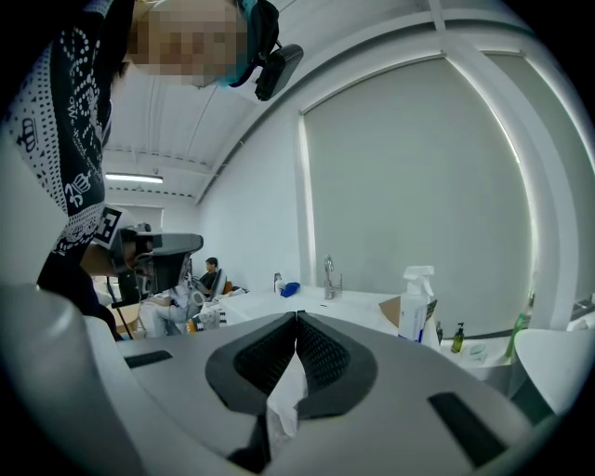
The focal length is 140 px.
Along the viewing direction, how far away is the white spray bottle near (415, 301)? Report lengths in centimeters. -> Roughly 22.7 cm.
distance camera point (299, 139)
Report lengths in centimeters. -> Roughly 117.1 cm.
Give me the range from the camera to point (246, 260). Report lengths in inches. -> Roughly 60.4 in.
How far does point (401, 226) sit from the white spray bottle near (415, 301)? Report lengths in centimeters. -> Roughly 65.4 cm.
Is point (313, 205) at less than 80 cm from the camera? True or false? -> False.
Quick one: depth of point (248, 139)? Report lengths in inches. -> Roughly 66.0 in.
